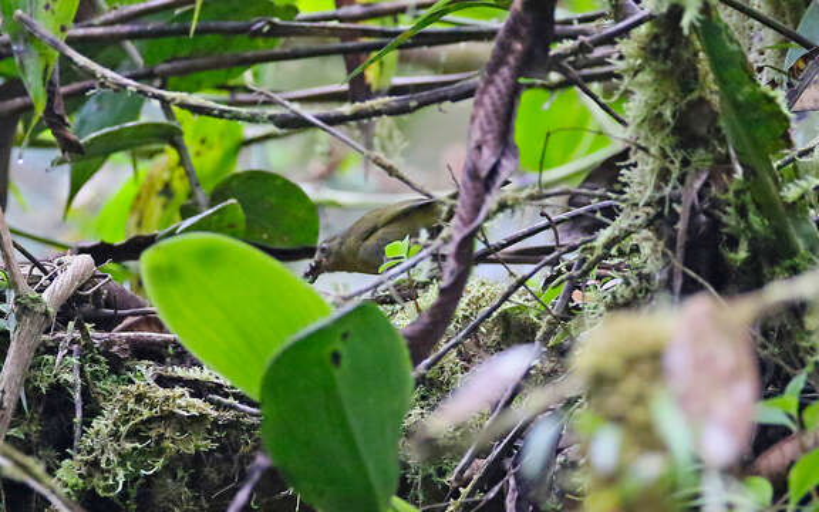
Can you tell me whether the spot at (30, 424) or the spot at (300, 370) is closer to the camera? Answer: spot at (300, 370)
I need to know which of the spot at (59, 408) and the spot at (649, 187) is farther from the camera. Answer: spot at (59, 408)
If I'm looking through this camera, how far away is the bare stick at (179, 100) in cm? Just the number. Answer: 96.8
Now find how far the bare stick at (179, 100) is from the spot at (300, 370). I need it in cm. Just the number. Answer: 36.1
